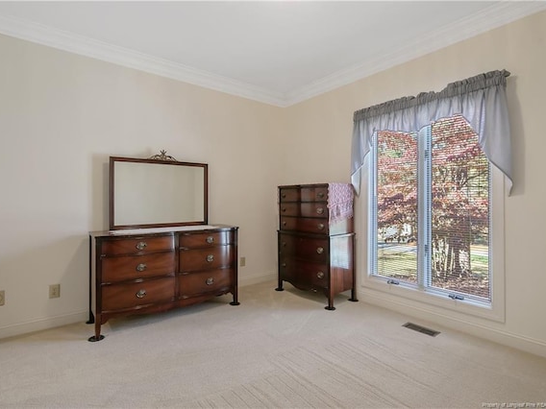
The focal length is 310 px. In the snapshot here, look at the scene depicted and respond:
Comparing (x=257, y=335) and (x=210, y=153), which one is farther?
(x=210, y=153)

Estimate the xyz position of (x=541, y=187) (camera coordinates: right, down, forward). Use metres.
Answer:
(1.94, -0.12, 2.22)

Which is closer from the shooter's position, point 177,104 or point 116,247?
point 116,247

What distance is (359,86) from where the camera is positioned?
3.50 metres

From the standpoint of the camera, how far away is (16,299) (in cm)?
267

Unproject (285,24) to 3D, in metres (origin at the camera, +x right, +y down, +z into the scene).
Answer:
(0.10, -1.53, 2.65)

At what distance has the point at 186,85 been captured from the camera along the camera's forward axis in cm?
363

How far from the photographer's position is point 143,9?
2.47 meters

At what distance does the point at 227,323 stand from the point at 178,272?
664 mm

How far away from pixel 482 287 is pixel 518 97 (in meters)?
1.53

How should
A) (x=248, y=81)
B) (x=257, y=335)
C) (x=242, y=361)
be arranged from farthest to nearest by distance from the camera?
(x=248, y=81), (x=257, y=335), (x=242, y=361)

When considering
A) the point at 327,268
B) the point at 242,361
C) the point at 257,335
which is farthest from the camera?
the point at 327,268

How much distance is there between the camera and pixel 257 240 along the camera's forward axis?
4.23 meters

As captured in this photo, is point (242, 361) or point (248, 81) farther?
point (248, 81)

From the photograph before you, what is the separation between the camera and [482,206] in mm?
2559

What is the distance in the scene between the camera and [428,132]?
9.61 ft

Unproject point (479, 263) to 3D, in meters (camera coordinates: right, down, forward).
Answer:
(1.73, 0.49, 2.58)

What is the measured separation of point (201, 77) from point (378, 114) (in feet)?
6.78

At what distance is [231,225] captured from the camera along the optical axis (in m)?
3.97

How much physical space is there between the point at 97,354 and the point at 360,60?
3.60 meters

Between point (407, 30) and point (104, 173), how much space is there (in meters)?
3.12

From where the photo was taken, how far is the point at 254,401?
1744 mm

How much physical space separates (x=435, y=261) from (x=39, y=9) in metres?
3.96
